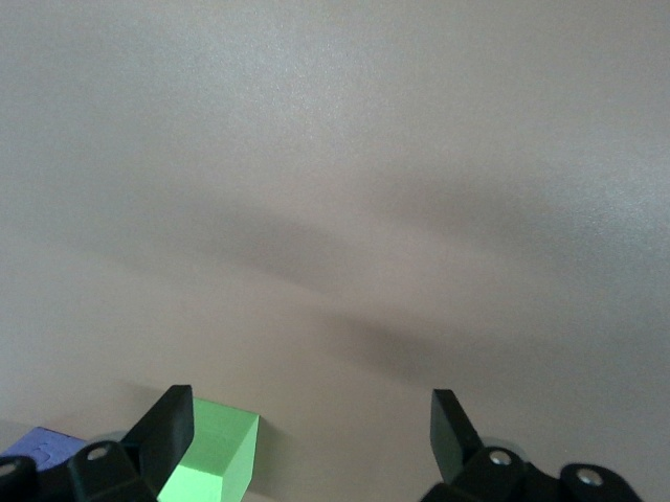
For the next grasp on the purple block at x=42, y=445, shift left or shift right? left
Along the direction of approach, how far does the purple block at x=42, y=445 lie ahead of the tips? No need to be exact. 15 cm
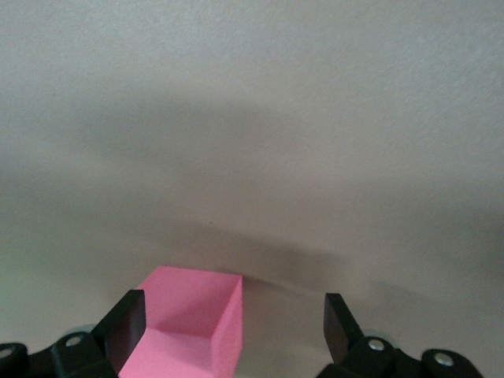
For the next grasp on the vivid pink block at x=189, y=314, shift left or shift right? left
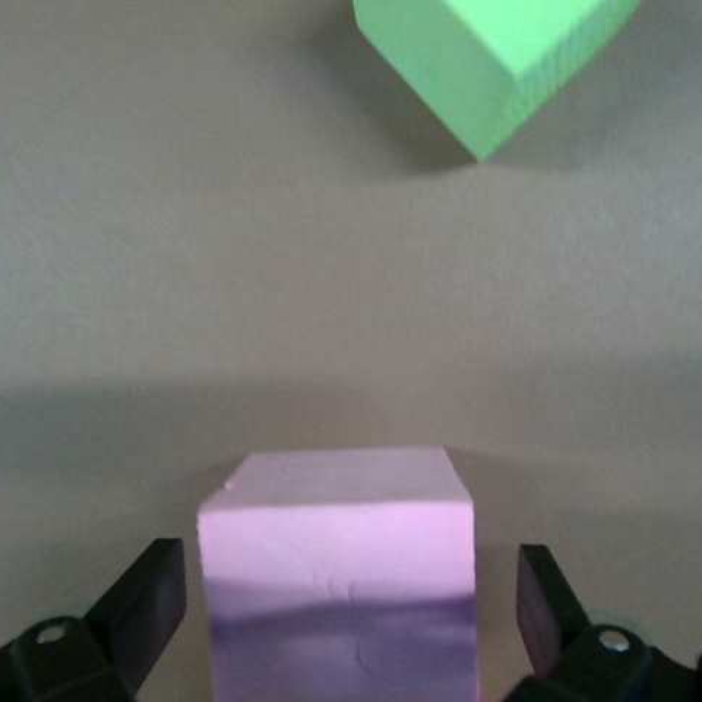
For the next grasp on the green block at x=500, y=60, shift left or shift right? right
